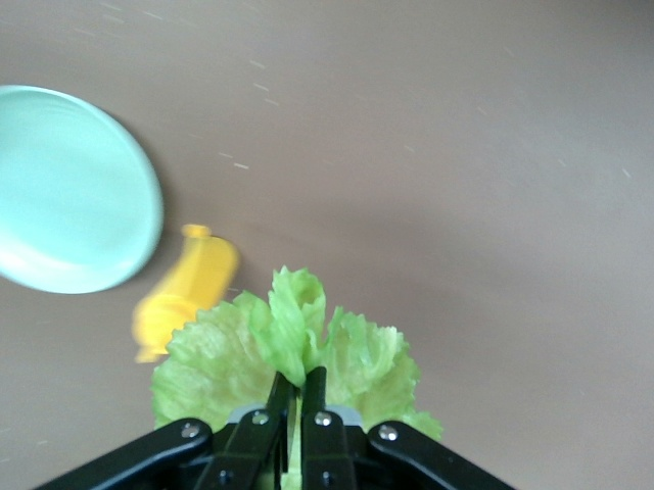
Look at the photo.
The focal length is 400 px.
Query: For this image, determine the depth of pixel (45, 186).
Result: 0.388 m or so.
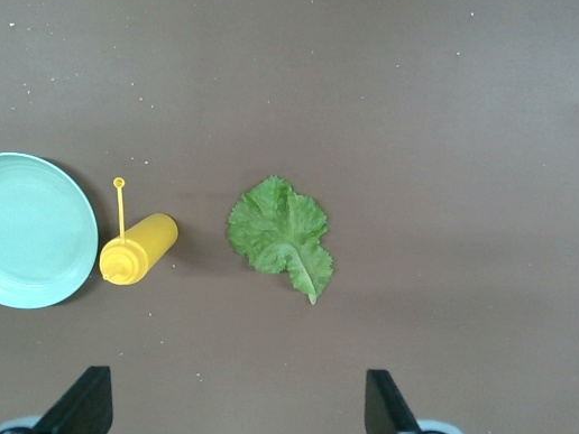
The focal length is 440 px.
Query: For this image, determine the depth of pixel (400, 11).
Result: 0.515 m or so.
